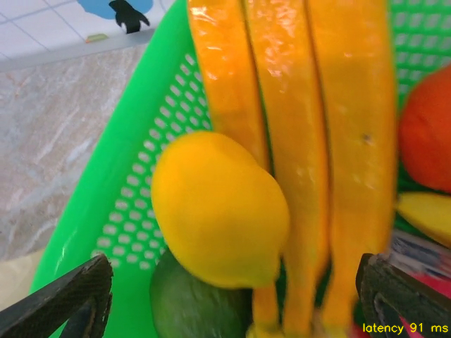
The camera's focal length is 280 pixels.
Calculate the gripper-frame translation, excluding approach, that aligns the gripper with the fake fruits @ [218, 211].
Left: 0.6 cm, then up: 0.6 cm
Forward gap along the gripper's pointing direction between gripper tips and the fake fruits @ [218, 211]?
2.7 cm
